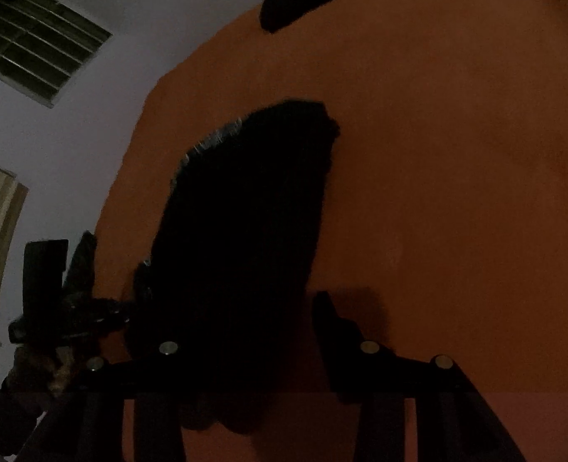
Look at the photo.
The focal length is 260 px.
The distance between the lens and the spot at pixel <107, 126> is 32 in.
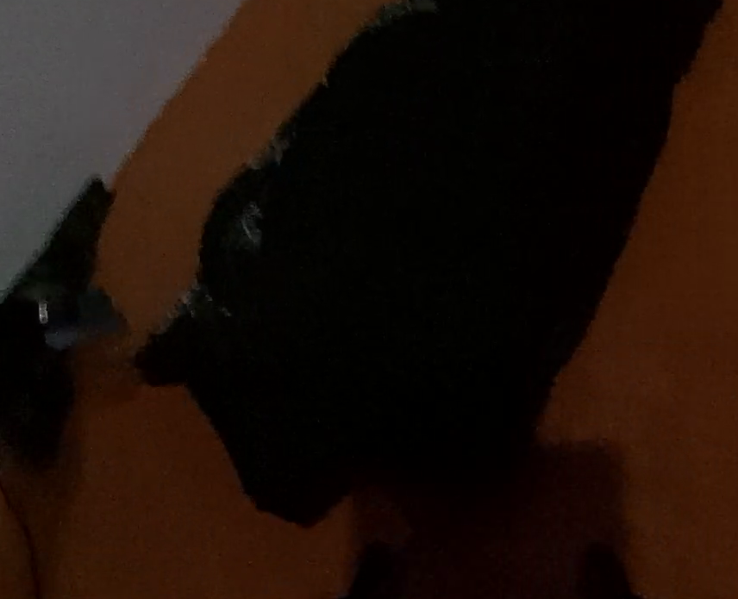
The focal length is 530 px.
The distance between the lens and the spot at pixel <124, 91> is 36 in.
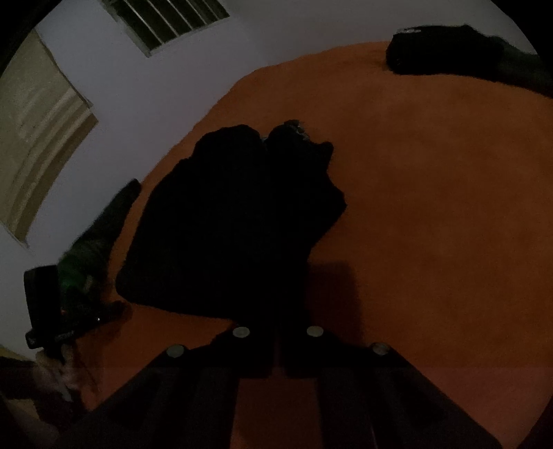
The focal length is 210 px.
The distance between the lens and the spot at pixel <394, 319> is 4 in.
